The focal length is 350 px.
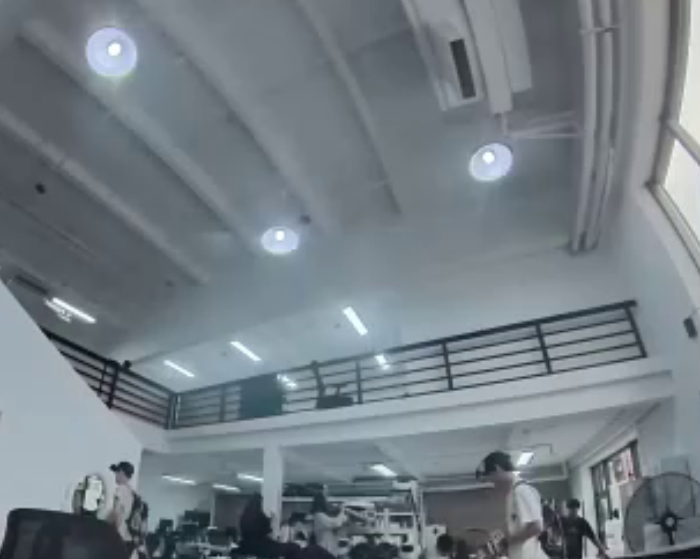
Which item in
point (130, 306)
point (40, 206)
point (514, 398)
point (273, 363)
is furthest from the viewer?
point (273, 363)

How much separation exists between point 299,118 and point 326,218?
1748 millimetres

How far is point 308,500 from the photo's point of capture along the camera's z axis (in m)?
4.13

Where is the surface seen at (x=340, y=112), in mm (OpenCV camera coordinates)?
(-50, -2311, 4962)

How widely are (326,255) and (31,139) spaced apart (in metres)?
5.30

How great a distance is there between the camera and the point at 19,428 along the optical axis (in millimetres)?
2048

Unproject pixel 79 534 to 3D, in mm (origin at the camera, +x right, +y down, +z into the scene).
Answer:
(-597, 560, 487)

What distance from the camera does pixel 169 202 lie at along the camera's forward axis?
17.936ft

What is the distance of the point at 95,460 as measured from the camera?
2.72 meters

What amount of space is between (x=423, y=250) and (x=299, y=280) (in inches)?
92.02

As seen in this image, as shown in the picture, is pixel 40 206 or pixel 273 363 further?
pixel 273 363

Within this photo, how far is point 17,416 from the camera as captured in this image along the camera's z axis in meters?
2.07

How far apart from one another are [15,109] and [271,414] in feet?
20.13

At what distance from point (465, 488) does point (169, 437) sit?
5625 mm

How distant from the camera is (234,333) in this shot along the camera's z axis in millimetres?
7305

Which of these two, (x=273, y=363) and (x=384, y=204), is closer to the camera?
(x=384, y=204)

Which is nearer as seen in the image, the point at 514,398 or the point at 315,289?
the point at 514,398

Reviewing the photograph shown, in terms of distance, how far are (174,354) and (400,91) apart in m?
7.22

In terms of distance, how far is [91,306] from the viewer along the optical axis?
21.150 feet

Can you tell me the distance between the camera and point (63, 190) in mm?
4653

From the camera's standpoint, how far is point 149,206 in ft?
17.75

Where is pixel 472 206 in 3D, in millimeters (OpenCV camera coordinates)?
(2041, -1242, 6185)

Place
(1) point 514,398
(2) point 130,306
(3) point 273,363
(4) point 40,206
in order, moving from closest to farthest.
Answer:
(1) point 514,398 < (4) point 40,206 < (2) point 130,306 < (3) point 273,363
